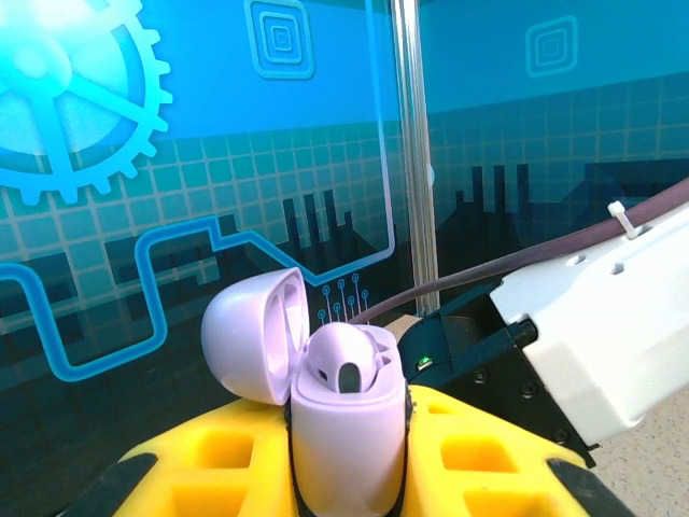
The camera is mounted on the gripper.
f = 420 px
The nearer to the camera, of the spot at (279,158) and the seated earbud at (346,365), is the seated earbud at (346,365).
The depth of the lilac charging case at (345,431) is 7.0 cm.
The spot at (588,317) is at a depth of 14.1 cm.
